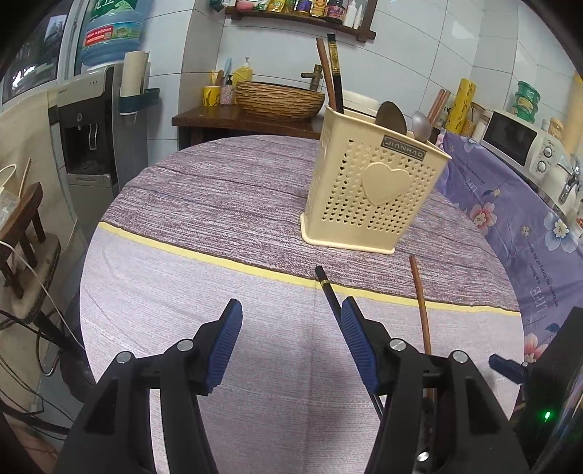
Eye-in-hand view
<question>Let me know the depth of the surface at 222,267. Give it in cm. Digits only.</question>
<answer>21.8</answer>
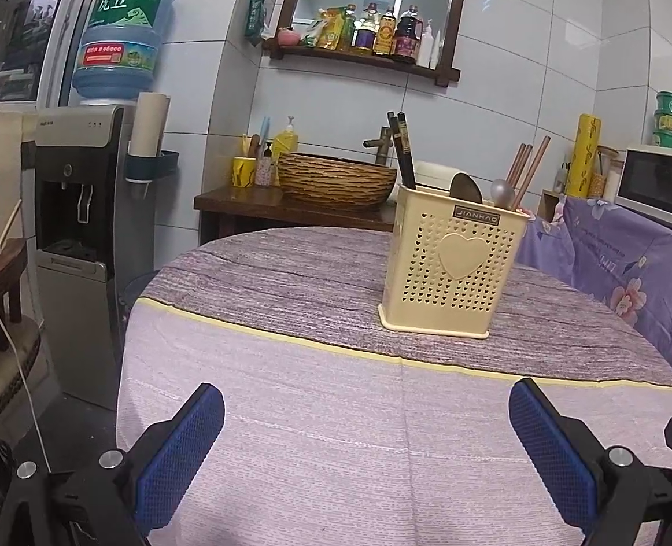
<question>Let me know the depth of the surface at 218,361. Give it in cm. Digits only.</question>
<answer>28.9</answer>
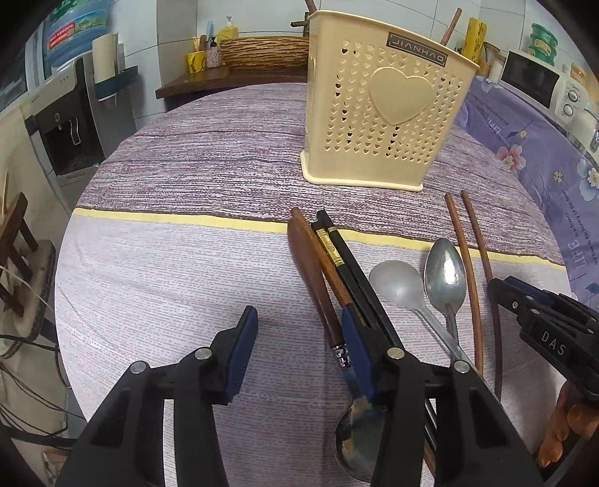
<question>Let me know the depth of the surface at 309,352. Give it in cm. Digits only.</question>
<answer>12.0</answer>
